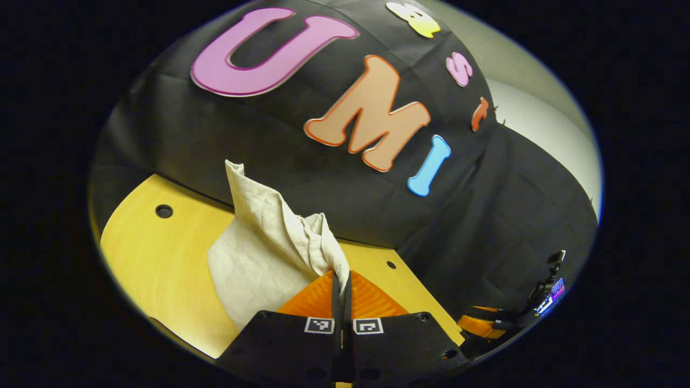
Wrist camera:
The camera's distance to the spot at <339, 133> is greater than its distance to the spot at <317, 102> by 6.4 centimeters.
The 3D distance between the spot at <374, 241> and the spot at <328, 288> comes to 63.4 centimeters.
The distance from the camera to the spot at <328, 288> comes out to 10.8 centimeters.
